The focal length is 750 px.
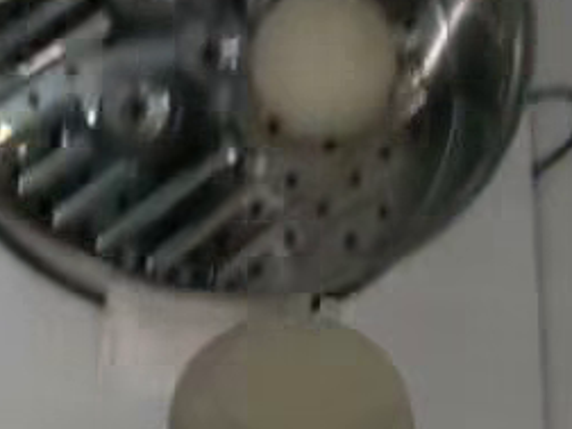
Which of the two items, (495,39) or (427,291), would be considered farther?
(427,291)

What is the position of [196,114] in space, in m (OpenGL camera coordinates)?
(-0.048, 0.052, -0.398)

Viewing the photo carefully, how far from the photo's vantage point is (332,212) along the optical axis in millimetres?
386

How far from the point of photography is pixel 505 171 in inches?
23.70

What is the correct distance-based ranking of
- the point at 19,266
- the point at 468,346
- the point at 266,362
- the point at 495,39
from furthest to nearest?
the point at 468,346
the point at 19,266
the point at 495,39
the point at 266,362

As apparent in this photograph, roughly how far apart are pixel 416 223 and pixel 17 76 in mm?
215

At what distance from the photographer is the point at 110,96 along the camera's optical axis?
1.282 ft

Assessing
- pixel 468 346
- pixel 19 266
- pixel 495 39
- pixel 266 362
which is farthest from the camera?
pixel 468 346

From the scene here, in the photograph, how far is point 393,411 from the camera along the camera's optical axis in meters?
0.23

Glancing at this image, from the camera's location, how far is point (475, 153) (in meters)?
0.36

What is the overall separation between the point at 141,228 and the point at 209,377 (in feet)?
0.53

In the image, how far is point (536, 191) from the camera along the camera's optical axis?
1.983 ft

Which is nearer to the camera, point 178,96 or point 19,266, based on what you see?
point 178,96

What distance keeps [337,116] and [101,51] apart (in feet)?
0.43

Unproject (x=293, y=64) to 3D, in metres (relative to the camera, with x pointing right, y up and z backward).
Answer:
(0.003, 0.073, -0.376)

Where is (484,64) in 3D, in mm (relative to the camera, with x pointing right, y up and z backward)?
(97, 73, -377)

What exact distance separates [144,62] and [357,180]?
0.13 m

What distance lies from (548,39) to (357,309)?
0.978ft

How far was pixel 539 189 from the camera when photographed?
606 millimetres

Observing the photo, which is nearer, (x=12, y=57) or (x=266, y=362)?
(x=266, y=362)

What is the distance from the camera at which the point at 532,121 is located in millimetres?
625

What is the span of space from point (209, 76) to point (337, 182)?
0.09 metres

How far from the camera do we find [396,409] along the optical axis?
0.742 ft
